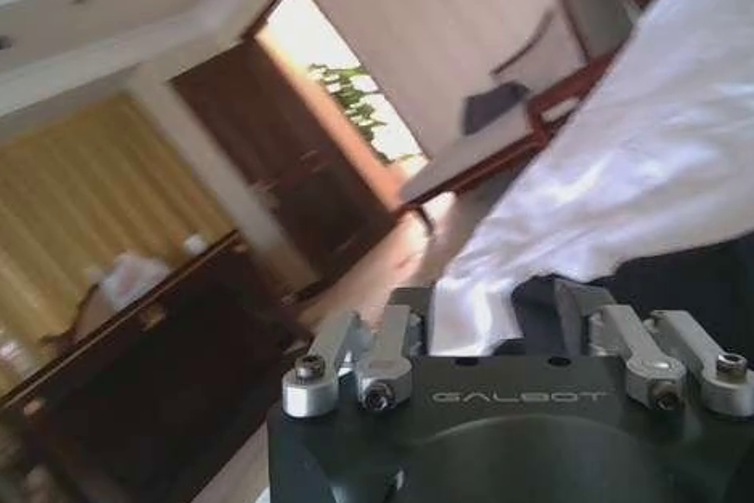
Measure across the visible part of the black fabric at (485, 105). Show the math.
True size ~ 43.9 cm
Edges: (462, 121), (518, 84)
Size in the image = sqrt((518 - 462)**2 + (121 - 84)**2) = 67 px
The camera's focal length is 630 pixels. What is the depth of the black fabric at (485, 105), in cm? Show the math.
Distance from the camera = focal length * true size / size in the image = 630 * 43.9 / 67 = 412.8 cm
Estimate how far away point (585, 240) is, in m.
0.52
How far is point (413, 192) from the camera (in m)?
4.08
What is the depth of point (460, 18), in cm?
417.7
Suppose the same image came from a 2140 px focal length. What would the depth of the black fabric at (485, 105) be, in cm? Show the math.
Distance from the camera = focal length * true size / size in the image = 2140 * 43.9 / 67 = 1402.2 cm
